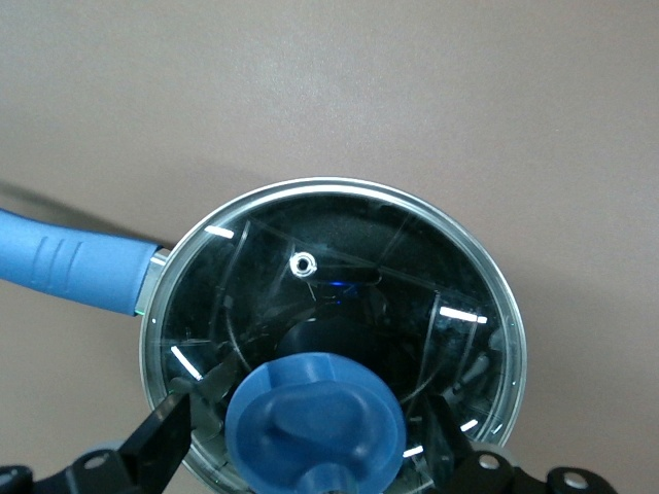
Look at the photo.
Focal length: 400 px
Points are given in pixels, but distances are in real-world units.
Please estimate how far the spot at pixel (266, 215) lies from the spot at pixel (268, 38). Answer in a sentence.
The Euclidean distance from the spot at pixel (266, 215) to the spot at pixel (268, 38) measures 12.6 cm.
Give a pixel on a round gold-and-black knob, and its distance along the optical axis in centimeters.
I don't see a round gold-and-black knob.
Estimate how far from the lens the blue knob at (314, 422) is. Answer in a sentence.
Along the camera's viewing axis, the blue knob at (314, 422) is 14.1 cm out.
